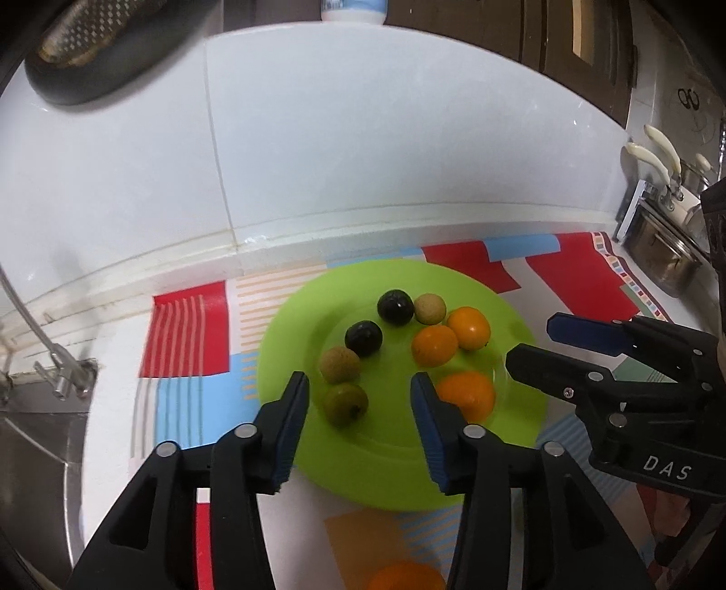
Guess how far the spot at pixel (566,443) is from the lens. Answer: The estimated depth of the spot at pixel (566,443) from the camera is 15.4 cm.
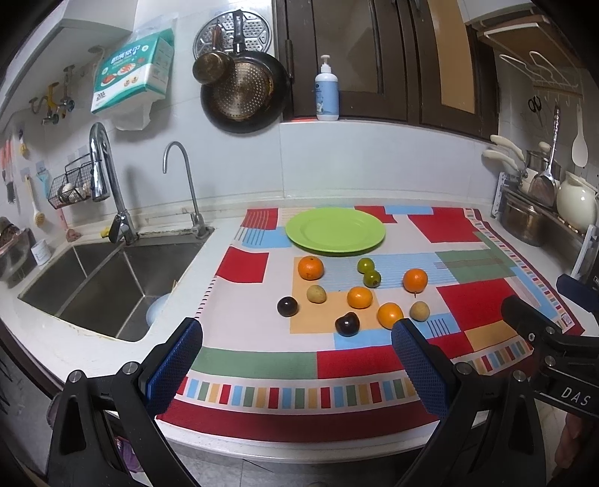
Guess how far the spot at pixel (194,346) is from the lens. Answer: The estimated depth of the spot at pixel (194,346) from the camera is 9.5 cm.
